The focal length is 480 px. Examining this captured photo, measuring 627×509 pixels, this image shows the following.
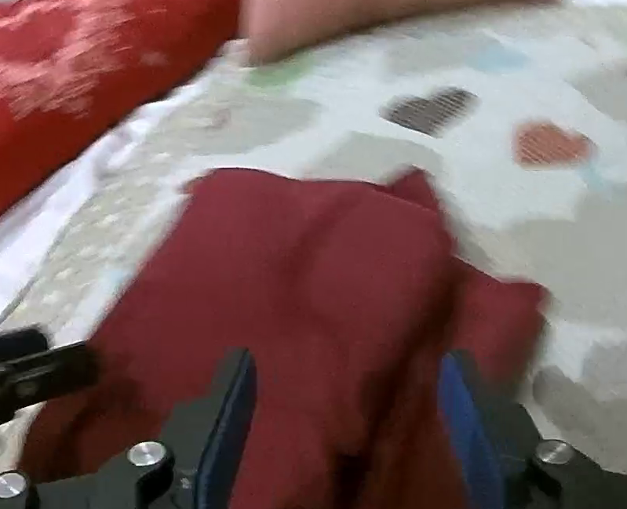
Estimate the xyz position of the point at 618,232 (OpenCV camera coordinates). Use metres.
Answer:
(0.179, -0.012, 0.245)

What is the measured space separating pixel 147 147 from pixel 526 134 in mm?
392

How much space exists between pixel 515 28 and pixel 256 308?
44.6cm

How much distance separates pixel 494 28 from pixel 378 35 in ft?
0.446

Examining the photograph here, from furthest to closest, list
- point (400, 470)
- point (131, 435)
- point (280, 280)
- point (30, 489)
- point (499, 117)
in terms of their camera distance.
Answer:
point (499, 117)
point (280, 280)
point (131, 435)
point (400, 470)
point (30, 489)

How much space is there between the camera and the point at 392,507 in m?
0.153

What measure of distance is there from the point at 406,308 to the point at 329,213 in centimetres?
7.2

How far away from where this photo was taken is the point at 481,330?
7.94 inches

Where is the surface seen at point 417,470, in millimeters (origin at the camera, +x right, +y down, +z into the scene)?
(37, 79, 162)

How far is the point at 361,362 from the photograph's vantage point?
18.2 cm

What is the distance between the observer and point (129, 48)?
58.6 centimetres

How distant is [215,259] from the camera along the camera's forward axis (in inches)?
9.97

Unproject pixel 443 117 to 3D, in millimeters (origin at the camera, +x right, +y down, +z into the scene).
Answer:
(108, -114, 384)

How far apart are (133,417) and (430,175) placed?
0.251 m

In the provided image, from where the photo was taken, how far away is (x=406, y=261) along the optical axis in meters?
0.209

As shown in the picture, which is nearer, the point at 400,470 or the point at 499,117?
the point at 400,470

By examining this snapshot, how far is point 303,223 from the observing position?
9.70 inches

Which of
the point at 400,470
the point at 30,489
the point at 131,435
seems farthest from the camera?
the point at 131,435

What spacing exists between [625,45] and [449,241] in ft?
1.181

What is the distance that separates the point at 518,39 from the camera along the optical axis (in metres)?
0.447

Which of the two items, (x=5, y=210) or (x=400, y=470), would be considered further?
(x=5, y=210)

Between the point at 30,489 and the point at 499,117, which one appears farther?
the point at 499,117

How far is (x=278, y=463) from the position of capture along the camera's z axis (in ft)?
0.525
